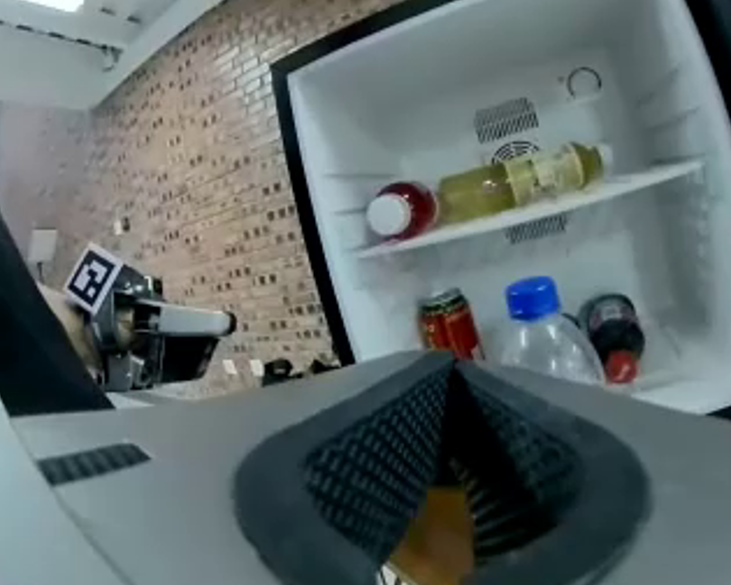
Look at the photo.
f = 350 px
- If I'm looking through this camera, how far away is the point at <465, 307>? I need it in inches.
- 21.4 inches.
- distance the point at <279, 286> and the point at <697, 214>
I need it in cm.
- 181.2 centimeters.
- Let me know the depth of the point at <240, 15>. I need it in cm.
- 167.7 centimeters.
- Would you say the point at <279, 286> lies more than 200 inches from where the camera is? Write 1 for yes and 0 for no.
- 0
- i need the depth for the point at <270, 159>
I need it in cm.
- 173.6 centimeters.
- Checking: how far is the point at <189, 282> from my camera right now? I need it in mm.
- 2352 millimeters.
